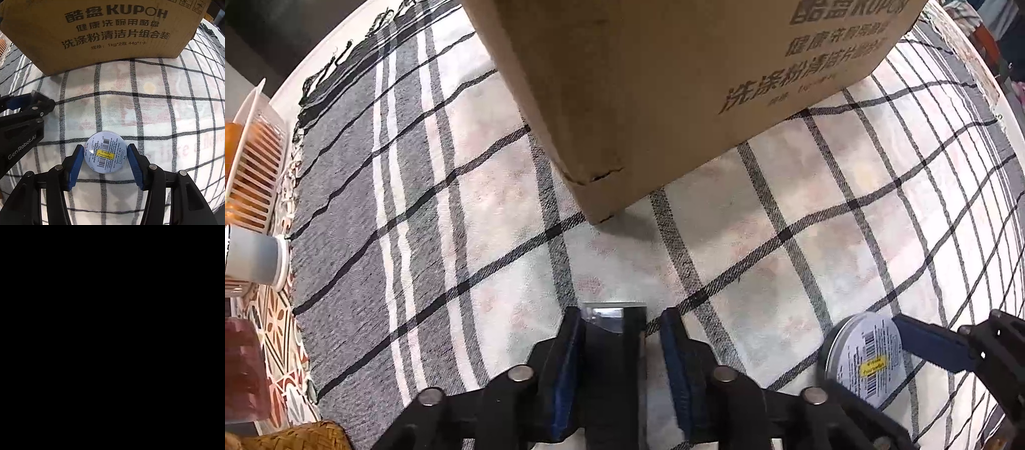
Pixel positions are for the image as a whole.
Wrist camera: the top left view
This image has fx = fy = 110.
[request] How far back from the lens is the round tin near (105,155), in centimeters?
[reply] 10.7 cm
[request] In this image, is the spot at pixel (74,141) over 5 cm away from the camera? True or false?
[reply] true
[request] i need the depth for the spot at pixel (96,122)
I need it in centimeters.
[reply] 13.5 cm
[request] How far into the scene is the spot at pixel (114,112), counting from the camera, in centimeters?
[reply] 13.8 cm
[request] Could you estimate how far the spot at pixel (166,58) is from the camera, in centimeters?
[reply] 15.5 cm
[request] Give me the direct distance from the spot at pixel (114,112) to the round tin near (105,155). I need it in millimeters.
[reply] 56 mm
